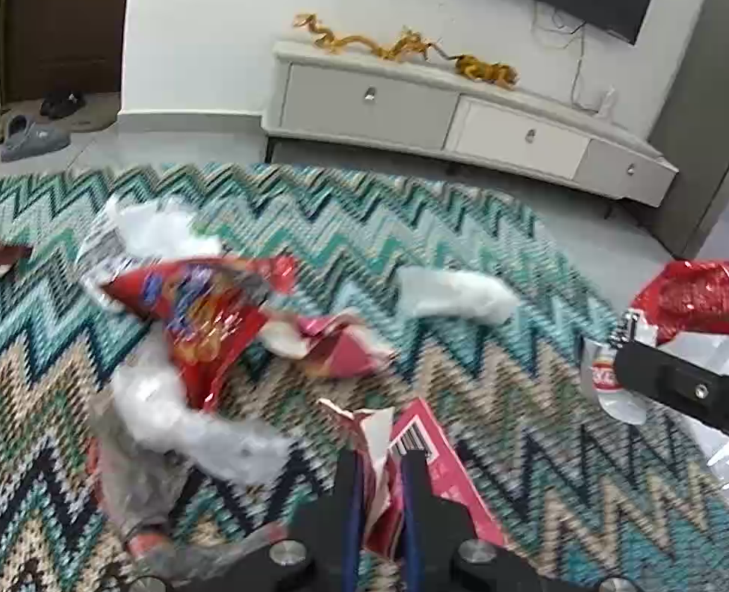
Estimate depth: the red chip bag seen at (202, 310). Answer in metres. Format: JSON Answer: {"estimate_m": 0.203}
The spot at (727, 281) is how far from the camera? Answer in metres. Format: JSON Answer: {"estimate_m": 0.167}
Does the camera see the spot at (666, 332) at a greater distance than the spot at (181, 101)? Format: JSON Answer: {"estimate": false}
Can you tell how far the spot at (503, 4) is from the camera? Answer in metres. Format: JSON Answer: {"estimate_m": 1.495}
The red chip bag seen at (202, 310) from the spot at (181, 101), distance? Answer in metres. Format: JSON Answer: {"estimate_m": 1.724}
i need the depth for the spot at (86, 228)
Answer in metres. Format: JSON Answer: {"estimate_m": 0.299}
